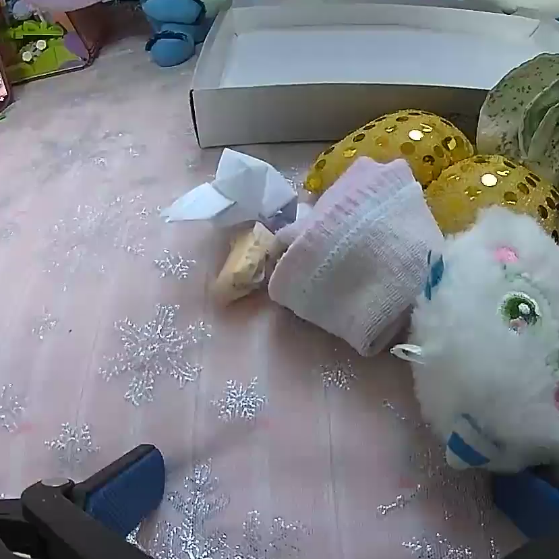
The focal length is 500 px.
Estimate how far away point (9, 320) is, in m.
0.180
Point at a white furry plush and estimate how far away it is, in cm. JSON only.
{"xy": [516, 338], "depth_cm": 12.2}
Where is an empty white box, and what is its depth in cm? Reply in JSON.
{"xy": [267, 108], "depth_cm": 23.6}
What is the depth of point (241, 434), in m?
0.154
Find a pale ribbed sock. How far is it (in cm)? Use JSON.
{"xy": [361, 263], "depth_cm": 15.6}
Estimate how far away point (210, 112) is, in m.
0.235
